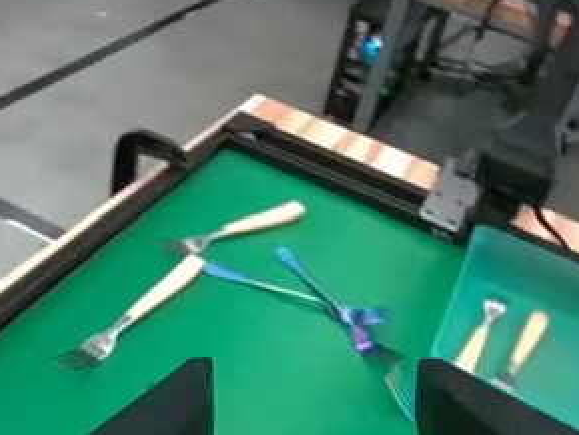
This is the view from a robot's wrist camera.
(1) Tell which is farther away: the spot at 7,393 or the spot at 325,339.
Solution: the spot at 325,339
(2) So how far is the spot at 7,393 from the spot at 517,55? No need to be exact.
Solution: about 3386 millimetres
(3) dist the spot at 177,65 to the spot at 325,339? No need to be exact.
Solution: about 2663 millimetres
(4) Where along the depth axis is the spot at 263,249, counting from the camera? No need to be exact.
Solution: about 734 millimetres
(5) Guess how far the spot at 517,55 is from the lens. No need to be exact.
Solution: about 3440 millimetres
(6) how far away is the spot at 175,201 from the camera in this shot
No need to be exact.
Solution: about 771 millimetres
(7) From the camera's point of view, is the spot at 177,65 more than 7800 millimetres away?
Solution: no
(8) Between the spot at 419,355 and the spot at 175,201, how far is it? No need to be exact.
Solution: about 332 millimetres
